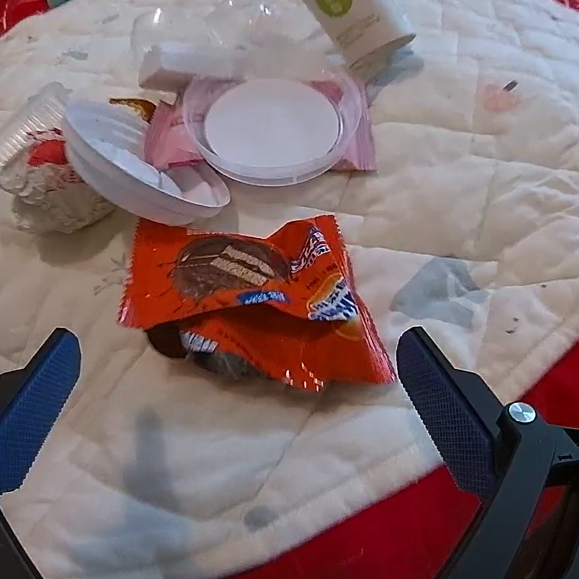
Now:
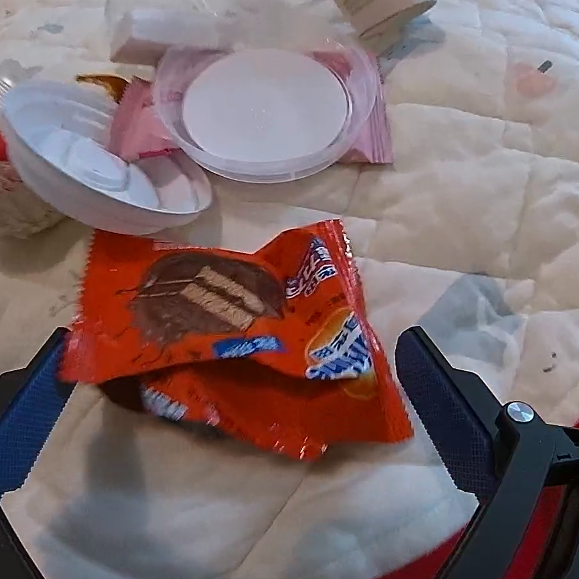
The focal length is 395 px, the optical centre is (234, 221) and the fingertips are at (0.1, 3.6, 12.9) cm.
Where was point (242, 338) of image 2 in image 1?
[259, 291]
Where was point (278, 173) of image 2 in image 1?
[283, 177]
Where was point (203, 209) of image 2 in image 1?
[224, 205]
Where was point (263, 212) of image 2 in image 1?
[270, 211]
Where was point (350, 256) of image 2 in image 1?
[340, 241]
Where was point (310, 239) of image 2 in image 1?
[309, 228]
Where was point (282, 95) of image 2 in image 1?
[285, 115]
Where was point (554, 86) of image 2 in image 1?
[519, 103]
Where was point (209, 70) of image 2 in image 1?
[224, 96]
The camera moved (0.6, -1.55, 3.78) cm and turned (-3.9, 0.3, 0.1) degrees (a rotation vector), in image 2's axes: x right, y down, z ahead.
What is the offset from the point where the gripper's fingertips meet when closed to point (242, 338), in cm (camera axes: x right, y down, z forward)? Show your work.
In image 1: (259, 291)
Lens distortion: small
With the camera's turn undone = (259, 291) rotated by (3.9, -0.3, -0.1) degrees = (257, 263)
Parallax in y = 263 − 338 = -75 px
Pixels from centre = 263 − 221 = 42 px
Depth = (focal length × move down − pixels from centre × move ahead) / parallax = (395 × (-1.55) − 42 × 3.78) / (-75) = (-612.25 − 158.76) / (-75) = -771.01 / (-75) = 10.3 cm
Right of the camera = (x − centre x) × depth / focal length = (242 − 234) × 10.3 / 395 = 0.2 cm
Down from the camera = (y − centre y) × depth / focal length = (338 − 221) × 10.3 / 395 = 3.1 cm
Offset = (right, down, depth) − fingertips = (0.2, 3.1, 10.3) − (0.1, 3.6, 12.9) = (0.1, -0.5, -2.6) cm
If I closed now, would that point be between the fingertips? maybe
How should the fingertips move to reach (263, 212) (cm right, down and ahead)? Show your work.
In image 1: (270, 211)
Lens distortion: small
With the camera's turn undone = (270, 211) rotated by (3.9, -0.3, -0.1) degrees = (268, 184)
Parallax in y = 184 − 212 = -28 px
Pixels from centre = 184 − 221 = -37 px
Depth = (focal length × move down − pixels from centre × move ahead) / parallax = (395 × (-1.55) − (-37) × 3.78) / (-28) = (-612.25 − (-139.86)) / (-28) = -472.39 / (-28) = 16.9 cm
Right of the camera = (x − centre x) × depth / focal length = (263 − 234) × 16.9 / 395 = 1.2 cm
Down from the camera = (y − centre y) × depth / focal length = (212 − 221) × 16.9 / 395 = -0.4 cm
Offset = (right, down, depth) − fingertips = (1.2, -0.4, 16.9) − (0.1, 3.6, 12.9) = (1.1, -4.0, 4.0) cm
If I closed now, would that point be between the fingertips? no
